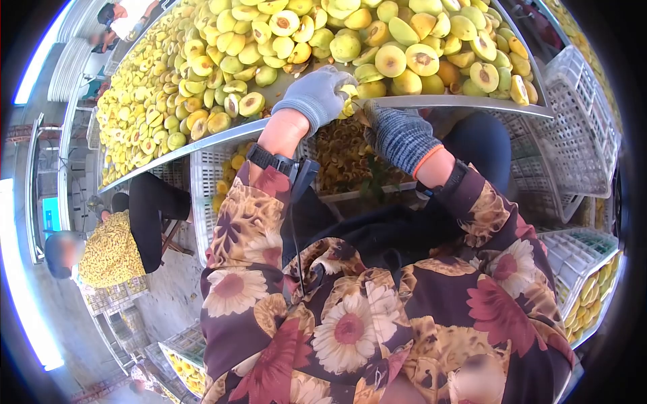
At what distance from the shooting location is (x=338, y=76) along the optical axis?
9.81 inches

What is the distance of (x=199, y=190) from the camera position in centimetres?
71.2

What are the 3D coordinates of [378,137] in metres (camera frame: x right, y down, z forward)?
(0.089, -0.095, 0.276)

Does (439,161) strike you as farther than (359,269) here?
No

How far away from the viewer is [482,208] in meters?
0.21

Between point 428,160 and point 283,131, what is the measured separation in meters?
0.19

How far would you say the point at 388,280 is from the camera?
21.5cm

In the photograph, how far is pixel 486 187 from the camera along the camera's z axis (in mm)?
209

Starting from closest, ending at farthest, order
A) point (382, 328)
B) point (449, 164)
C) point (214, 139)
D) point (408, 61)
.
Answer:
point (382, 328) < point (449, 164) < point (408, 61) < point (214, 139)

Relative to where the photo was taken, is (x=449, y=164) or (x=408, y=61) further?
(x=408, y=61)

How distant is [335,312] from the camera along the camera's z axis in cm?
21.0

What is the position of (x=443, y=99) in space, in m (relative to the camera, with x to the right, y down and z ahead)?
(0.222, -0.183, 0.279)

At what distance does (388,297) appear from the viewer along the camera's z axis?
198 mm

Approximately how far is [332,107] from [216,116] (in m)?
0.33

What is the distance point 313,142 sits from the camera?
0.69 metres

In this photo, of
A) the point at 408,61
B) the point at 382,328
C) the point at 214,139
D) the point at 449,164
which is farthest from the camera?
the point at 214,139

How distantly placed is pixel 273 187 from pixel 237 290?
0.431ft

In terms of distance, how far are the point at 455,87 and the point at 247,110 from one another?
17.62 inches

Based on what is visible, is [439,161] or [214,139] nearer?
[439,161]

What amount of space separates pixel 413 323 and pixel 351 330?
62 millimetres

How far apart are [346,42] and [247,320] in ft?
1.52

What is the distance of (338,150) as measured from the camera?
66.0 cm

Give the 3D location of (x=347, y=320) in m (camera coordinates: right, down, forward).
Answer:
(0.032, 0.120, 0.188)
